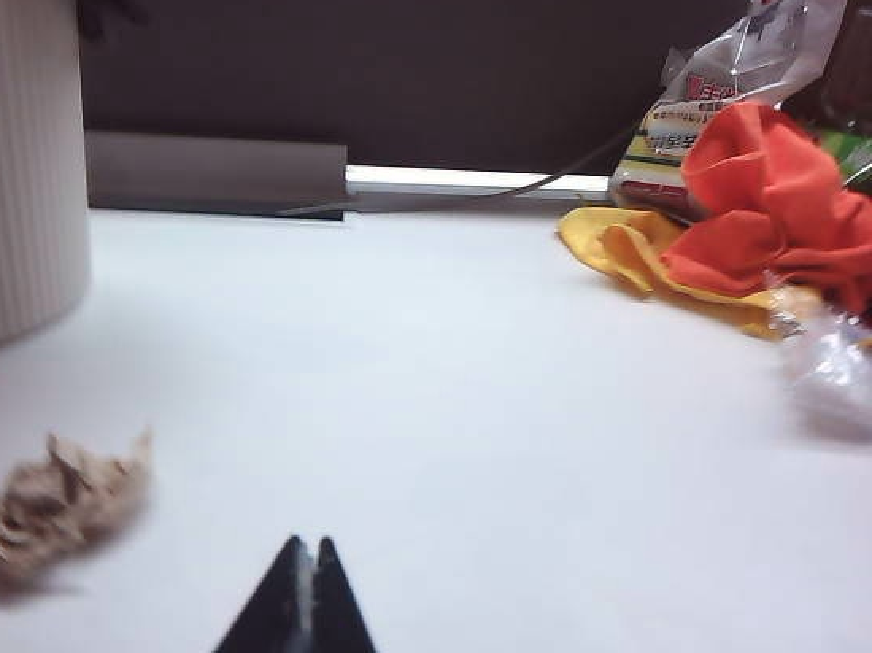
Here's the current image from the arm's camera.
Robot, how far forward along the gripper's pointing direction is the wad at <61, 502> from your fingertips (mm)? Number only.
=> 156
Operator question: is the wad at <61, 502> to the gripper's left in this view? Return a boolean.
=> true
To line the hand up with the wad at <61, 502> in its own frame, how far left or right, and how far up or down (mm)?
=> 133 left, 176 down
